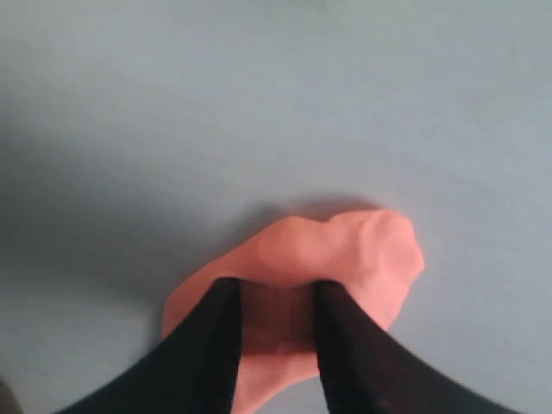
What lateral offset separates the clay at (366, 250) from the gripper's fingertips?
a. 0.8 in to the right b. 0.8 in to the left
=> a.
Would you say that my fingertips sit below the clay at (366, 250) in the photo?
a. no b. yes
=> b.
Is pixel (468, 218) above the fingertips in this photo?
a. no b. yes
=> b.
